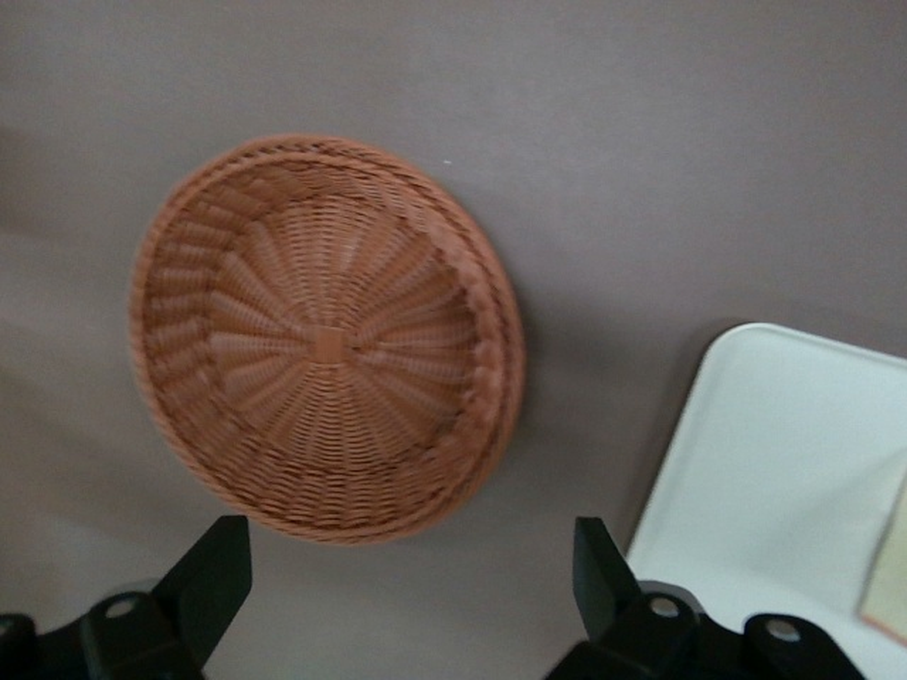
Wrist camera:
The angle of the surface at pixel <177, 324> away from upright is 32°.
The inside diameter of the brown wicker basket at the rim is 27.4 cm.
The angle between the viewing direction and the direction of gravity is 17°.
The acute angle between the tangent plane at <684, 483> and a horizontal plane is 4°.
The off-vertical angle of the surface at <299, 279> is 89°.
